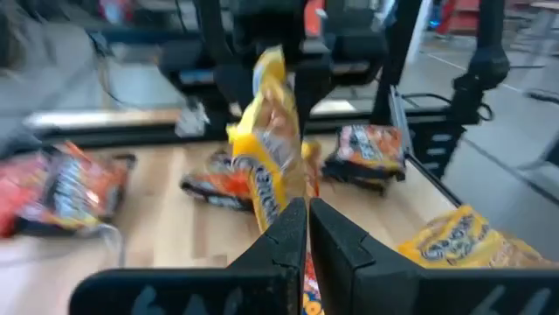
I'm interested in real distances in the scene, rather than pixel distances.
- d(pixel (498, 163), pixel (319, 127)): 220.8 cm
- d(pixel (372, 158), pixel (86, 56)): 432.7 cm
- d(pixel (475, 136), pixel (341, 70)): 282.8 cm
- camera range to pixel (173, 225): 39.0 cm
- farther from camera (pixel (475, 136) vs pixel (319, 127)): Pixel (475, 136)
